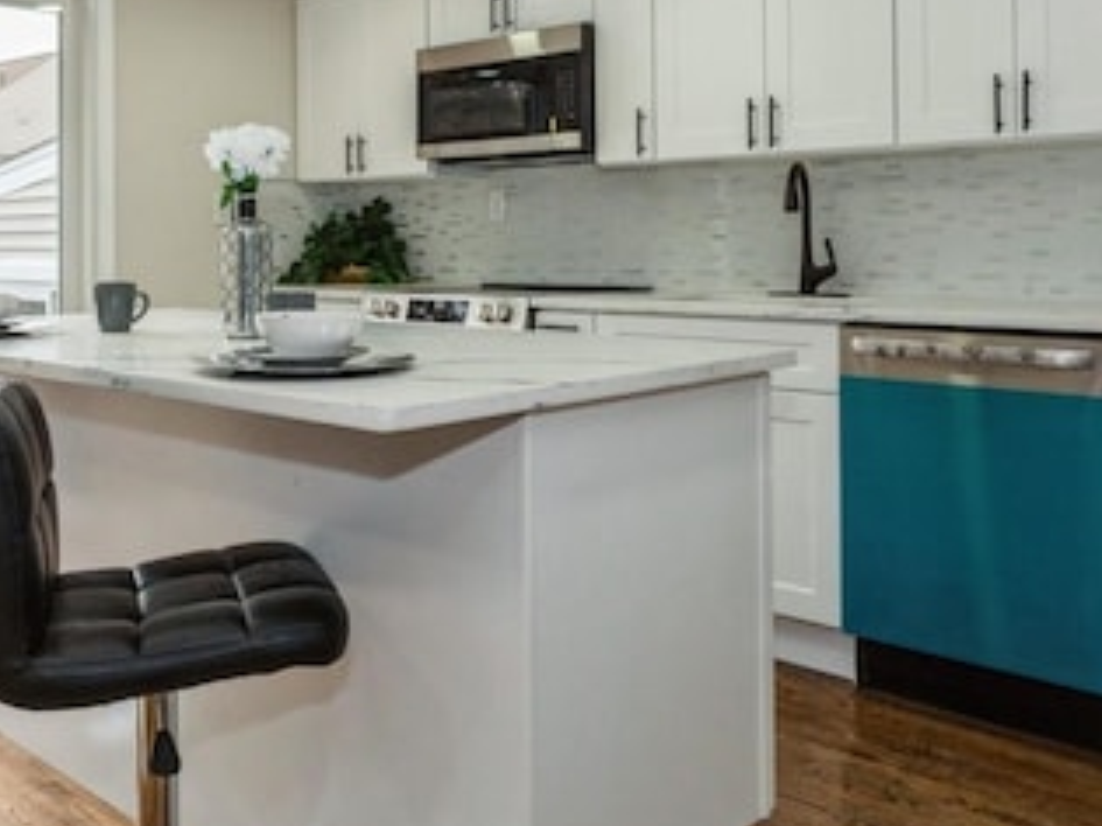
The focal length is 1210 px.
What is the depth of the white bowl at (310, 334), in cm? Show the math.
Edges: (258, 331), (362, 326)
Real size: about 14.6 cm
Size in pixels = sqrt((362 - 258)^2 + (331 - 326)^2) = 104 px
Distance from the camera = focal length * real size / size in pixels = 1210 * 14.6 / 104 = 169.9 cm
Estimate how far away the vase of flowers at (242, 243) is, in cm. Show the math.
Edges: (232, 124), (258, 336)
Real size: about 39.8 cm
Size in pixels = sqrt((258 - 232)^2 + (336 - 124)^2) = 214 px
Distance from the camera = focal length * real size / size in pixels = 1210 * 39.8 / 214 = 225.0 cm
